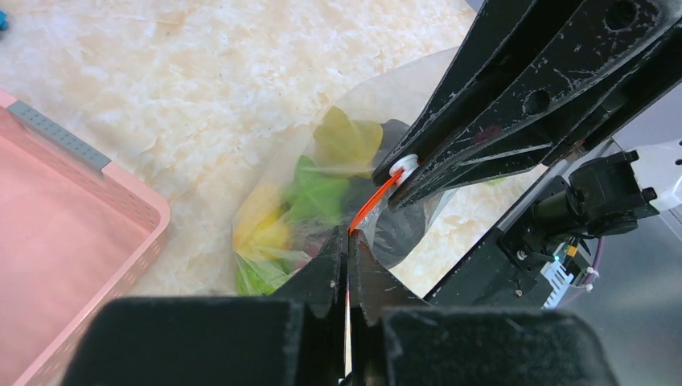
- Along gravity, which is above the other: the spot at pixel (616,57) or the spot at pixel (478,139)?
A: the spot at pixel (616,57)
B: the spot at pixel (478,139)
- A
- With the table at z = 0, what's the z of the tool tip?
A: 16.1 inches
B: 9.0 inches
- B
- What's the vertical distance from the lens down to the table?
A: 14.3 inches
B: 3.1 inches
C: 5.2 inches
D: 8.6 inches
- A
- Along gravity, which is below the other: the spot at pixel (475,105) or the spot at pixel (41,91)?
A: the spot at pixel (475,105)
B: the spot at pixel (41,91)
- B
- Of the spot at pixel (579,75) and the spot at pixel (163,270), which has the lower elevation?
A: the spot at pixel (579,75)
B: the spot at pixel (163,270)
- B
